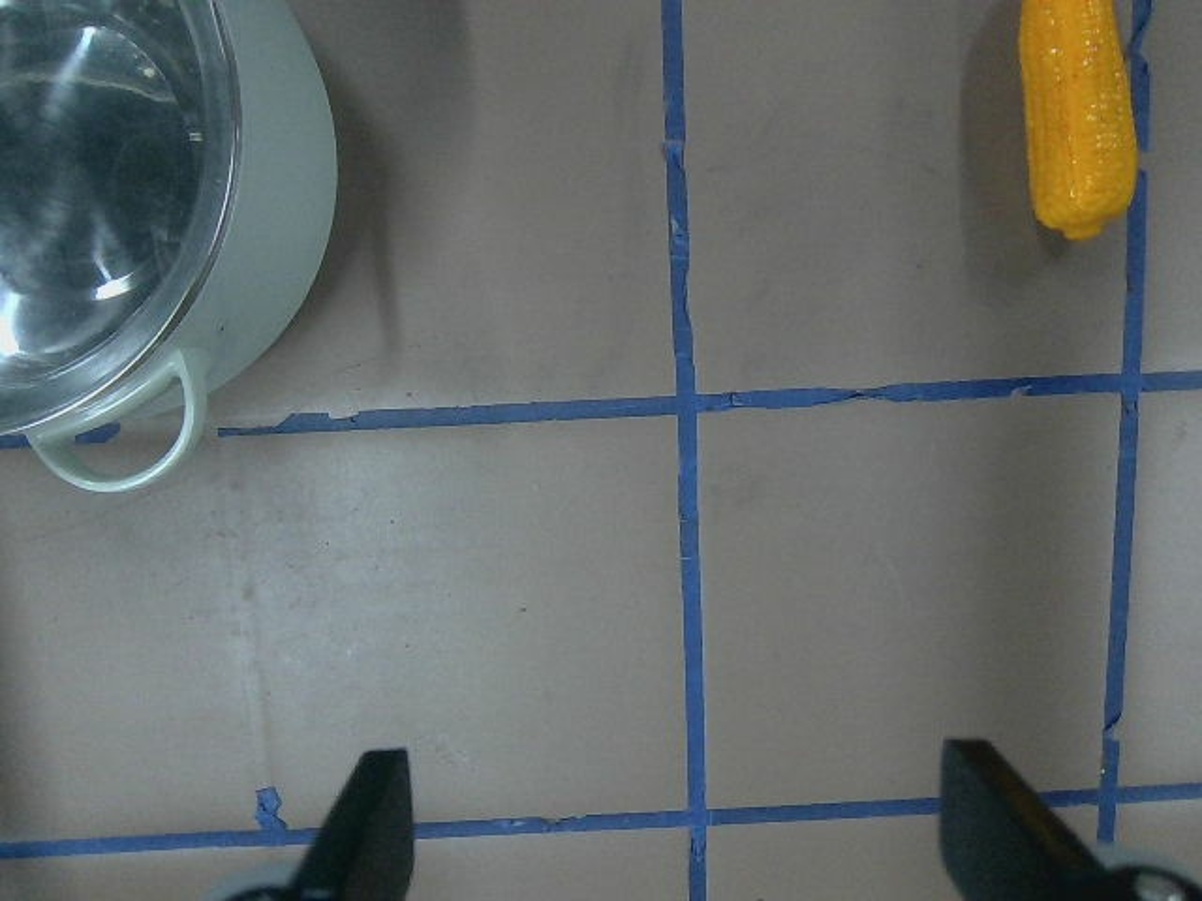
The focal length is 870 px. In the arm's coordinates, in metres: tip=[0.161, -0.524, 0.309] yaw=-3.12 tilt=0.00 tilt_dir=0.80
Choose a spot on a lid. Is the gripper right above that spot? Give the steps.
Lid: pixel (119, 113)
Going straight down, the gripper lands at: (631, 504)
Error right in the picture ≈ -0.228 m
Error up in the picture ≈ 0.189 m
Picture right, in the arm's axes = (cos(yaw), sin(yaw)) = (cos(-3.12), sin(-3.12)) = (-1.000, -0.022)
Picture up, in the arm's axes = (-sin(yaw), cos(yaw)) = (0.022, -1.000)
Move = error right · picture right + error up · picture up = -0.228 · (-1.000, -0.022) + 0.189 · (0.022, -1.000) = (0.232, -0.184) m
New position = tip + move = (0.161, -0.524) + (0.232, -0.184) = (0.393, -0.708) m
Length of the move = √(0.232² + (-0.184)²) = 0.296 m
Lined up (within 0.02 m)? 0.296 ≥ 0.02, so no
